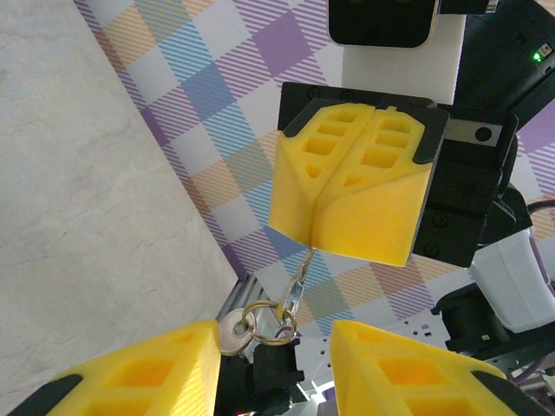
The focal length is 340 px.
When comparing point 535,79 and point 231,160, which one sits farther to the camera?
point 231,160

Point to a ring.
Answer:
(263, 317)

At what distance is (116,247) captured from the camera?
1.518 feet

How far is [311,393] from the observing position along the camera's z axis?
0.438 metres

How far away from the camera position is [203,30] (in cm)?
66.7

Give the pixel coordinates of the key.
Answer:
[232,330]

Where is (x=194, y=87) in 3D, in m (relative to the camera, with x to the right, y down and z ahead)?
(-0.161, -0.251, 0.703)

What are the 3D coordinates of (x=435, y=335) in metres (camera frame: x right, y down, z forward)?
(0.200, 0.155, 0.414)

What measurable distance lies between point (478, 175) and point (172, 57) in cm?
69.1

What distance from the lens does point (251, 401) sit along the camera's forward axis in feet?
1.492

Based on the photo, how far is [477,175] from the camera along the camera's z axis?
0.142 m

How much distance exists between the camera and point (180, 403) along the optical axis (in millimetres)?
61

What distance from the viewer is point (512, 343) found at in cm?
36.9

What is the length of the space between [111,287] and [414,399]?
437 mm

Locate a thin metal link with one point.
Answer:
(297, 282)

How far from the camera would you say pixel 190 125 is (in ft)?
2.387

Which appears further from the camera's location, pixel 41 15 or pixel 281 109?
pixel 41 15

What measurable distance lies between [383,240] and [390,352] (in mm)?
34

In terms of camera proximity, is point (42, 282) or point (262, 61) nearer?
point (42, 282)

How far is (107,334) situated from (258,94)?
50.4cm
